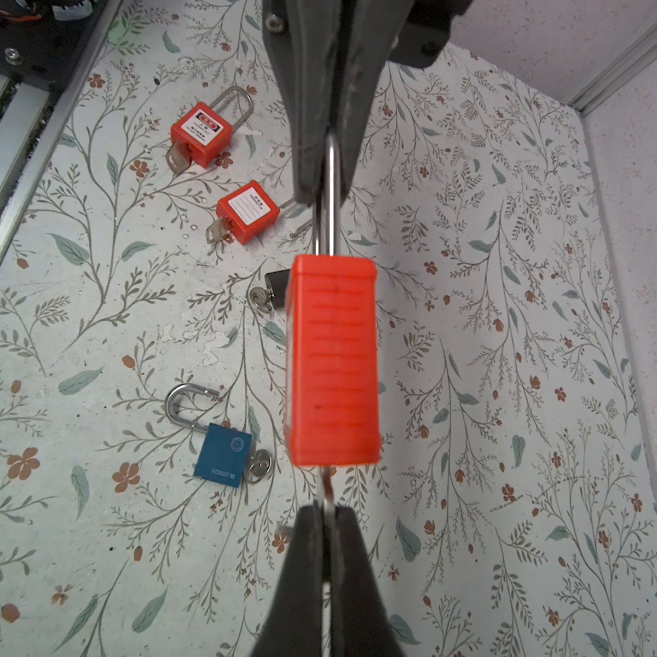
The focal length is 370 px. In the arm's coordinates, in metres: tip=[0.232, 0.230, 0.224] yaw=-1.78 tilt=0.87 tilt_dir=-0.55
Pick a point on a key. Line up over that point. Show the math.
Key: pixel (326, 488)
Spot straight below the gripper: (223, 480)
Offset right in the image: about -0.003 m
Offset up in the image: about 0.010 m (measured in the arm's xy plane; from this camera angle, the point appears below the landing spot)
Image right, in the arm's axes = (cos(yaw), sin(yaw)) = (cos(-1.78), sin(-1.78)) = (-0.208, -0.978)
Image up, in the arm's axes = (-sin(yaw), cos(yaw)) = (0.978, -0.208)
Move = offset right * image right + offset up * image up = -0.003 * (-0.208, -0.978) + 0.010 * (0.978, -0.208) = (0.010, 0.001) m
New position = tip + move = (0.232, 0.230) + (0.010, 0.001) = (0.242, 0.231) m
Length of the move = sqrt(0.010^2 + 0.001^2) = 0.010 m
Lined up before moving (within 0.02 m)? 0.010 < 0.02, so yes
